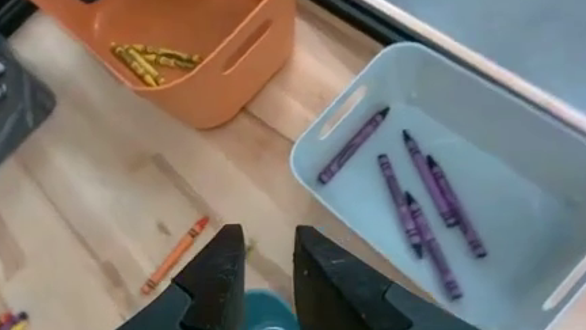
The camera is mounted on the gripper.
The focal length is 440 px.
From the fingertips, the distance to the white bin at [555, 197] comes to 32.5 centimetres.
The side of the gripper that the purple crayon at [375, 122] is on is the right.
The estimated depth of the purple crayon at [375, 122] from the camera is 39.2 centimetres.
